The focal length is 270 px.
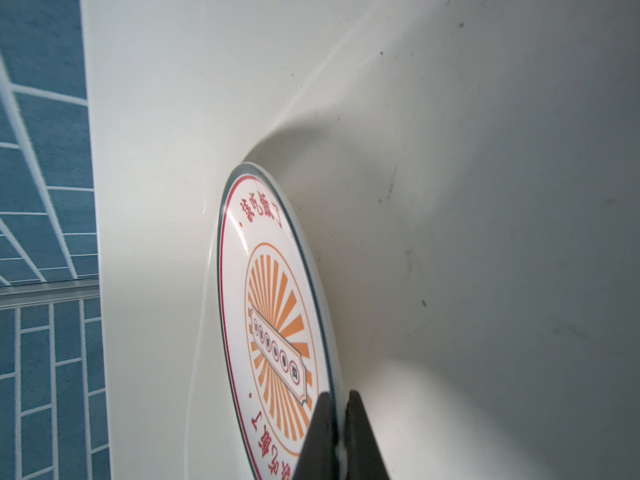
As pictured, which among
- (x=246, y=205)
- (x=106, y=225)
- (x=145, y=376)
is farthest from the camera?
(x=145, y=376)

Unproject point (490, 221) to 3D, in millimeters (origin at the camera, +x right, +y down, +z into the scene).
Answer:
(47, -5, 72)

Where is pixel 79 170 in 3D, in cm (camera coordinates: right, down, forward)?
(-21.6, -5.8, 26.0)

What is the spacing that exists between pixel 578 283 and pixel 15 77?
0.916 feet

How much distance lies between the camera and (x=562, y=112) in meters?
0.06

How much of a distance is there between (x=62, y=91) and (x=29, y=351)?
53.8 centimetres

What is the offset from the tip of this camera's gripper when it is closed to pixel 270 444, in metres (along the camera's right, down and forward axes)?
(-0.034, 0.060, 0.067)

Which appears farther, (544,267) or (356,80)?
(356,80)

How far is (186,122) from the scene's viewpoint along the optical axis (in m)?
0.14

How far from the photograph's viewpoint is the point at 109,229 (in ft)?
0.64

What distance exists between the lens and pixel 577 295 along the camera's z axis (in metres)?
0.06

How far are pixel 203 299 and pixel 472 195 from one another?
0.21m

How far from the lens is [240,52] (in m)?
0.10

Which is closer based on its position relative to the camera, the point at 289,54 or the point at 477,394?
the point at 477,394

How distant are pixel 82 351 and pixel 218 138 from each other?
2.001ft

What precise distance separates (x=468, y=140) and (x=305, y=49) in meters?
0.06

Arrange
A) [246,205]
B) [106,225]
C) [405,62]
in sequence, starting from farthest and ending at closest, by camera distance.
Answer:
1. [106,225]
2. [246,205]
3. [405,62]

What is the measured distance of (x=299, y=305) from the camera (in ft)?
0.40

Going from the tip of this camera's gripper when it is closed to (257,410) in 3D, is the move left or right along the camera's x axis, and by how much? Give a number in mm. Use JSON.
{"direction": "left", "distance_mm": 45}

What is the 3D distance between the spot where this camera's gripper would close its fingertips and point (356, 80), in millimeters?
107

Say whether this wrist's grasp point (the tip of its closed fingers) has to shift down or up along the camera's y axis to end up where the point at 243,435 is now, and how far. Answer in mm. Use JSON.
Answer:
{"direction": "down", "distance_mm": 71}

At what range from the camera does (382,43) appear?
0.09 m

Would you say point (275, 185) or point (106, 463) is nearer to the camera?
point (275, 185)

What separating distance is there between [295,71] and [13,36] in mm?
159

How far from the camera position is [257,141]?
141mm

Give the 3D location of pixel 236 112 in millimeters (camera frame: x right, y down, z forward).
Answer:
(-37, -54, 127)

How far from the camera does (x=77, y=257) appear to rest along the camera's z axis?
0.45 metres
